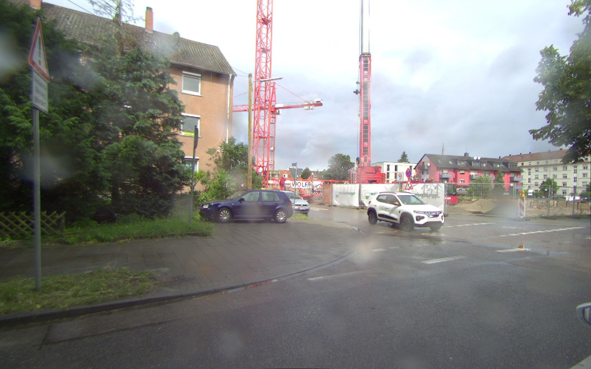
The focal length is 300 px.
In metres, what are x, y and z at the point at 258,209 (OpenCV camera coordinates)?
(-1.67, 0.92, 12.83)

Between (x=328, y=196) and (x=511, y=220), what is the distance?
13733mm

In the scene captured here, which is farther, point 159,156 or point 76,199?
point 159,156

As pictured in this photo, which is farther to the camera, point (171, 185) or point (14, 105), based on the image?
point (171, 185)

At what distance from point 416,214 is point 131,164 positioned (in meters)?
10.2

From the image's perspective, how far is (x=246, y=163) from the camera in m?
19.8

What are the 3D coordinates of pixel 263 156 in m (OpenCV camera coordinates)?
(-5.70, -4.87, 50.07)

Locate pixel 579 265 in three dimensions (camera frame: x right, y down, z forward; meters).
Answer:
(5.66, 1.52, 6.09)

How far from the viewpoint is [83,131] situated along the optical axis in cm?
743

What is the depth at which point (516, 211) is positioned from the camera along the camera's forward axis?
17.3 metres

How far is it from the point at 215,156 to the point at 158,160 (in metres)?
9.69

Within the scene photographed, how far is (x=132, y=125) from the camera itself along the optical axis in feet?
34.1

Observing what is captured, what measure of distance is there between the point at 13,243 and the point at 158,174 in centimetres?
445

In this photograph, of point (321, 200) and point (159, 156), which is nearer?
point (159, 156)

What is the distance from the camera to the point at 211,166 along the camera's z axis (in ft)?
70.4

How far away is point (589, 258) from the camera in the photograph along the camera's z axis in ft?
22.7

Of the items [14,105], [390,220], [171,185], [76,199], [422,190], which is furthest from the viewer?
[422,190]

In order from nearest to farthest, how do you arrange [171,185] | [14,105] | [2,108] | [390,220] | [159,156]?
[2,108], [14,105], [159,156], [171,185], [390,220]

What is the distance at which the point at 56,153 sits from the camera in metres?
7.24

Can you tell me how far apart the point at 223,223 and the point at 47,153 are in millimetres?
5575

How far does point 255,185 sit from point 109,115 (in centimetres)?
868

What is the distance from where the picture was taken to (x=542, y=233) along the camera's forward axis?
1105 centimetres

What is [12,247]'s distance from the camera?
6479 millimetres
